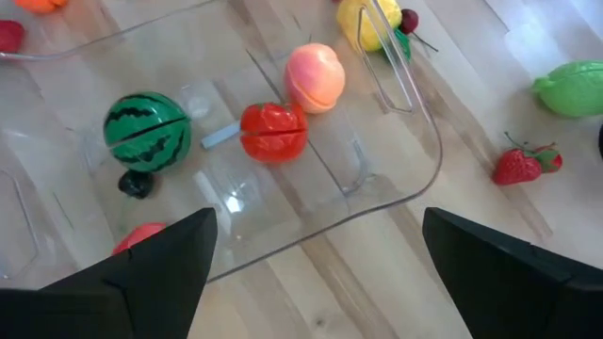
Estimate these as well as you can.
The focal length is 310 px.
Hey, how wide's the cherry tomato at column 273, row 122? In metres, please. Roughly is fine. Digits only.
0.05

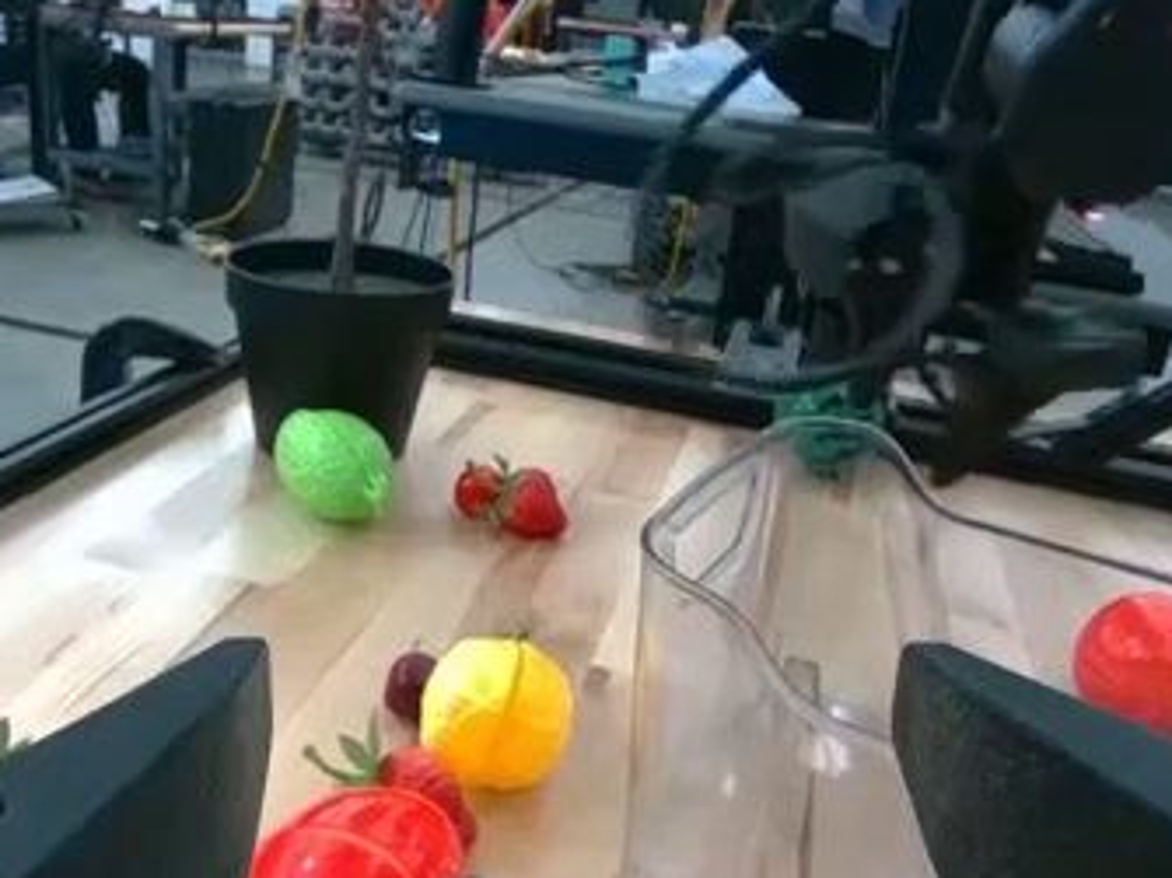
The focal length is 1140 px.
Hey, how wide's the yellow fruit at column 495, row 701? In metres, please. Roughly is fine. Digits only.
0.05

